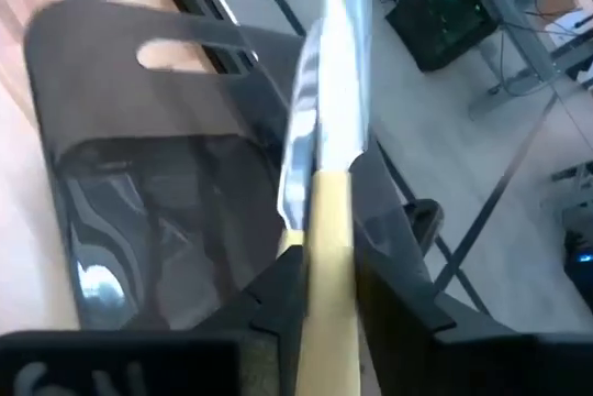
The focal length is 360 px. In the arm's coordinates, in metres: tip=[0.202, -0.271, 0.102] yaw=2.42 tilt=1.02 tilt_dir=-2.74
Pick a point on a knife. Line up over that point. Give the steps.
Knife: pixel (326, 165)
Going straight down, the gripper lands at: (205, 316)
Offset right in the image ≈ -0.014 m (measured in the arm's xy plane; from this camera angle, the point appears right of the landing spot)
Offset up in the image ≈ 0.021 m
Image right, in the arm's axes = (cos(yaw), sin(yaw)) = (cos(2.42), sin(2.42)) = (-0.751, 0.661)
Image up, in the arm's axes = (-sin(yaw), cos(yaw)) = (-0.661, -0.751)
Move = offset right × image right + offset up × image up = -0.014 × (-0.751, 0.661) + 0.021 × (-0.661, -0.751) = (-0.003, -0.025) m
New position = tip + move = (0.202, -0.271) + (-0.003, -0.025) = (0.199, -0.296) m
Distance to move = √((-0.003)² + (-0.025)²) = 0.025 m
Lined up to begin with (within 0.02 m)? 0.025 ≥ 0.02, so no
